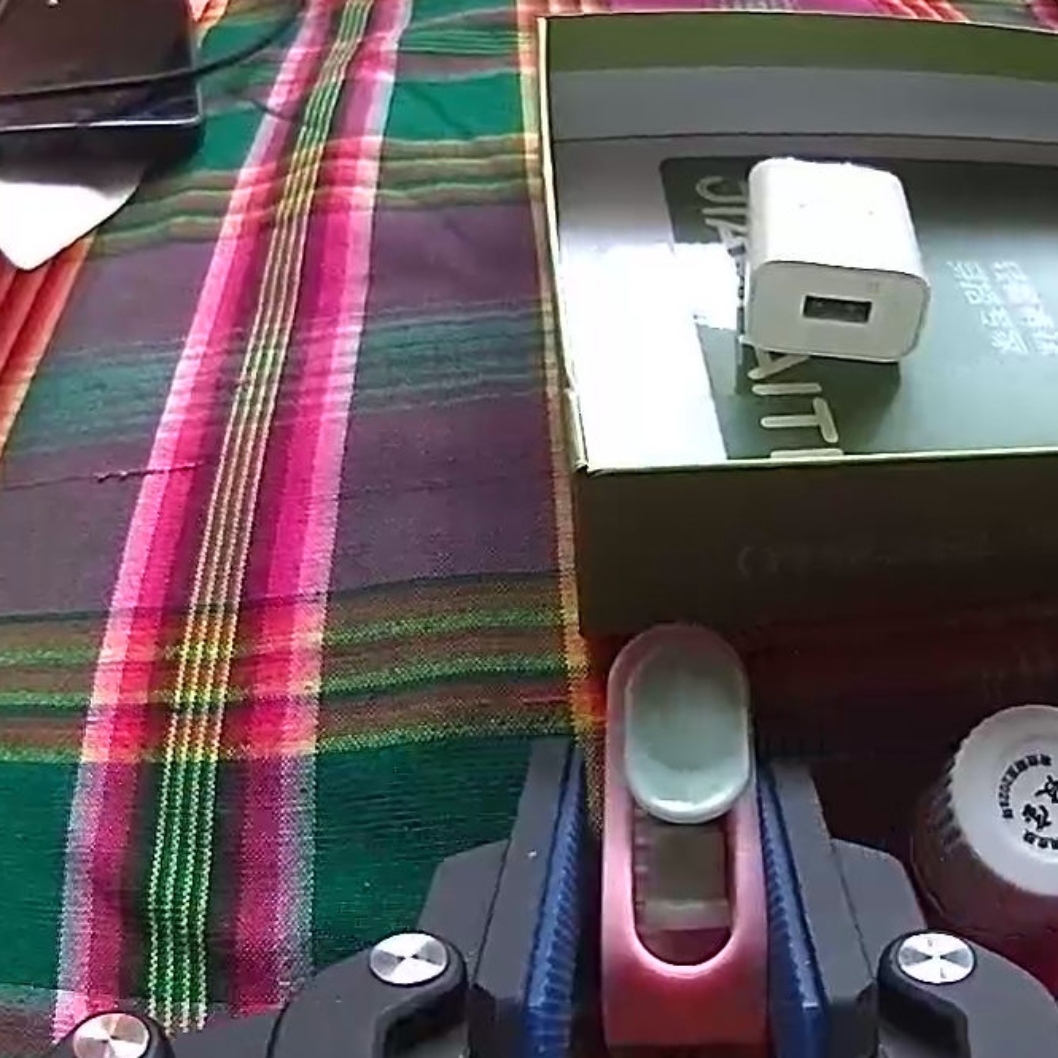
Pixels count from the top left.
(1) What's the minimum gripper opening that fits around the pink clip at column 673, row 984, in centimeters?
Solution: 1.7 centimeters
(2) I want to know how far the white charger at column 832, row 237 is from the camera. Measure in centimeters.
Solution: Depth: 17.2 centimeters.
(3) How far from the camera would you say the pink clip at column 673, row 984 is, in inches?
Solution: It's 3.8 inches away.
